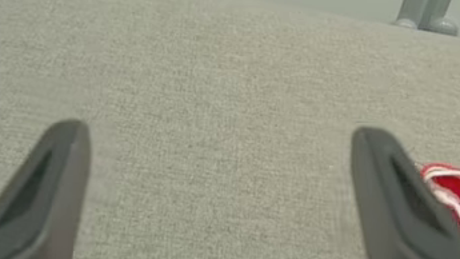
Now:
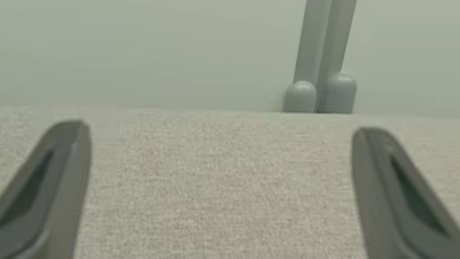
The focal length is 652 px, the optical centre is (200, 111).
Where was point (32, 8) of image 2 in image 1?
out of view
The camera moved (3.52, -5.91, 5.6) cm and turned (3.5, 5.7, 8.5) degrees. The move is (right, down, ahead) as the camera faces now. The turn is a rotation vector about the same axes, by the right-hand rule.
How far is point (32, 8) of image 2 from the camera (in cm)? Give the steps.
In image 1: out of view, so can't triangulate
Estimated depth ~ 68.1 cm
